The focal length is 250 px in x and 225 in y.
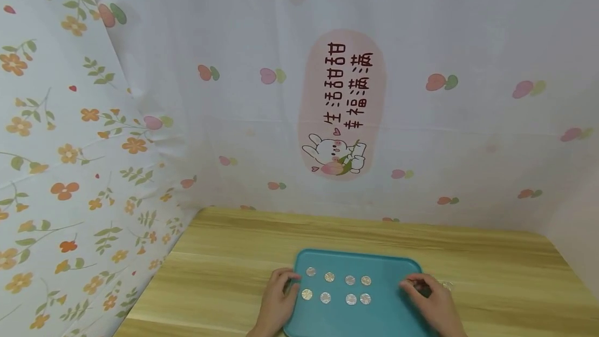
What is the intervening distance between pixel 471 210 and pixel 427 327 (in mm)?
338

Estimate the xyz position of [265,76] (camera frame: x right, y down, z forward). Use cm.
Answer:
(-6.4, -19.2, 48.0)

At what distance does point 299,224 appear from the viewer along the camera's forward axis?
2.390ft

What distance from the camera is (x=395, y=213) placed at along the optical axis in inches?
27.71

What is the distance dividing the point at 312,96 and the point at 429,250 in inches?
20.46

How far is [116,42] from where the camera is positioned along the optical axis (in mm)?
404

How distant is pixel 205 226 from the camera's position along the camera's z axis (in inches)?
29.15

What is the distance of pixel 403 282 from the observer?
52.0 centimetres

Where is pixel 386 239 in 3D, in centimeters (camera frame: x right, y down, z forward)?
(23.6, 21.3, 67.4)

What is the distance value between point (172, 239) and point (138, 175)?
237 millimetres

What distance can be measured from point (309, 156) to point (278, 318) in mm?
375

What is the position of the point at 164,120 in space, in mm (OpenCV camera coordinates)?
(-259, -103, 501)

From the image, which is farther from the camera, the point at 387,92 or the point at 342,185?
the point at 342,185

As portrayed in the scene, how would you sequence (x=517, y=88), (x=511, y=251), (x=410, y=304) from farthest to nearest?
(x=511, y=251)
(x=410, y=304)
(x=517, y=88)

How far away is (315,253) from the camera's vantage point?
637 mm

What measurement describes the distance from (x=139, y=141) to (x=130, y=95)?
0.344ft

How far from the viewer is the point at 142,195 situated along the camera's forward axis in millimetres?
587

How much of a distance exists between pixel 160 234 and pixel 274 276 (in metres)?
0.32

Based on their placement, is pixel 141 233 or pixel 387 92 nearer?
pixel 387 92

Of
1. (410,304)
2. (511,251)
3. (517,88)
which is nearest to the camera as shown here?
(517,88)

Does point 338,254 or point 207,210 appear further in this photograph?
point 207,210

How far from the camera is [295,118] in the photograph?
1.774 ft

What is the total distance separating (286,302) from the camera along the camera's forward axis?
51.1cm
